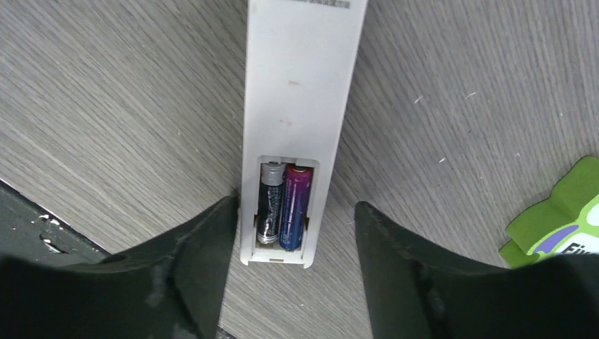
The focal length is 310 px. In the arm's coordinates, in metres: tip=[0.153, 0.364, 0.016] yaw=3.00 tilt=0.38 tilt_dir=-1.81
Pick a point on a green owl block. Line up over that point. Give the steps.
Green owl block: pixel (554, 229)
Where the gripper would land: (294, 205)
Offset right in the image ≈ 0.127 m
Offset up in the image ≈ -0.009 m
Image right, in the arm's axes = (cos(yaw), sin(yaw)) = (cos(3.00), sin(3.00)) = (-0.990, 0.141)
Image up, in the arm's axes = (-sin(yaw), cos(yaw)) = (-0.141, -0.990)
Move = offset right × image right + offset up × image up = 0.127 × (-0.990, 0.141) + (-0.009) × (-0.141, -0.990) = (-0.124, 0.027) m
Target = tip + move = (0.153, 0.364) + (-0.124, 0.027) = (0.029, 0.391) m
Distance to move = √((-0.124)² + 0.027²) = 0.127 m
Lined up before moving (within 0.02 m)? 0.127 ≥ 0.02, so no
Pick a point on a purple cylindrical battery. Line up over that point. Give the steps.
Purple cylindrical battery: pixel (298, 174)
Where the gripper would land: (294, 205)
Offset right in the image ≈ 0.001 m
Offset up in the image ≈ 0.027 m
Image right, in the arm's axes = (cos(yaw), sin(yaw)) = (cos(3.00), sin(3.00)) = (-0.990, 0.141)
Image up, in the arm's axes = (-sin(yaw), cos(yaw)) = (-0.141, -0.990)
Move = offset right × image right + offset up × image up = 0.001 × (-0.990, 0.141) + 0.027 × (-0.141, -0.990) = (-0.005, -0.027) m
Target = tip + move = (0.153, 0.364) + (-0.005, -0.027) = (0.148, 0.337) m
Distance to move = √((-0.005)² + (-0.027)²) = 0.027 m
Lined up before moving (within 0.02 m)? 0.027 ≥ 0.02, so no
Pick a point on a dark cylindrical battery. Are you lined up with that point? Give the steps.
Dark cylindrical battery: pixel (273, 169)
Where the gripper would land: (294, 205)
Offset right in the image ≈ -0.008 m
Offset up in the image ≈ 0.030 m
Image right, in the arm's axes = (cos(yaw), sin(yaw)) = (cos(3.00), sin(3.00)) = (-0.990, 0.141)
Image up, in the arm's axes = (-sin(yaw), cos(yaw)) = (-0.141, -0.990)
Move = offset right × image right + offset up × image up = -0.008 × (-0.990, 0.141) + 0.030 × (-0.141, -0.990) = (0.004, -0.031) m
Target = tip + move = (0.153, 0.364) + (0.004, -0.031) = (0.157, 0.333) m
Distance to move = √(0.004² + (-0.031)²) = 0.031 m
Lined up (within 0.02 m)? 0.031 ≥ 0.02, so no
